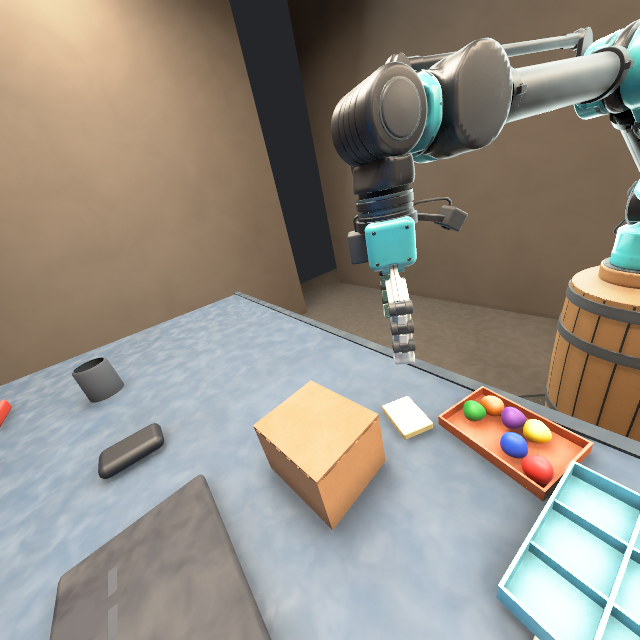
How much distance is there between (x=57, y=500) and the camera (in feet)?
1.531

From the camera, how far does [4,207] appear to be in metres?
1.507

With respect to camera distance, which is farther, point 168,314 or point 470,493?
point 168,314

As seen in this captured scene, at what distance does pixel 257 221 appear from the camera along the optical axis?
2.393 meters

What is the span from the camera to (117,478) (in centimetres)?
48.3

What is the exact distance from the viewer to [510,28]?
1.491m

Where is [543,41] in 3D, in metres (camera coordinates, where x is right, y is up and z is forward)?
(0.347, 0.432, 0.415)

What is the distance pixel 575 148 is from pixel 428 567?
2150mm

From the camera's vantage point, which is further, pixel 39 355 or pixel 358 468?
pixel 39 355

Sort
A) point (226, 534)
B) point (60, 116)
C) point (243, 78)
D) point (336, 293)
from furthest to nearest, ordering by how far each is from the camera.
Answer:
point (336, 293) → point (243, 78) → point (60, 116) → point (226, 534)

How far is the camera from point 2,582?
1.194 feet

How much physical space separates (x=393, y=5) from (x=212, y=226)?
2.024 metres

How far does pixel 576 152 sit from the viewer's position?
149.0cm

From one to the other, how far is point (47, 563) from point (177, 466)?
0.596 ft

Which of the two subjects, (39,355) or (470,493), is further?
(39,355)

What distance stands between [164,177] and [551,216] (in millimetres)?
2606

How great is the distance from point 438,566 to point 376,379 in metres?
0.321

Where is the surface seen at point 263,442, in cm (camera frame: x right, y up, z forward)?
(-8.4, -18.1, 39.6)

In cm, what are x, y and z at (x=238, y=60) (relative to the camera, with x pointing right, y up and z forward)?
(-61.9, 197.2, 203.3)

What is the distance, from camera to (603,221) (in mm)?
1518

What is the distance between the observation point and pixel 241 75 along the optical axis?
2.067 metres

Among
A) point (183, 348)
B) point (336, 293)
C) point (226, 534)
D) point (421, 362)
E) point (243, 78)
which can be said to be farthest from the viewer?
point (336, 293)

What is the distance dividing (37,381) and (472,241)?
8.607ft
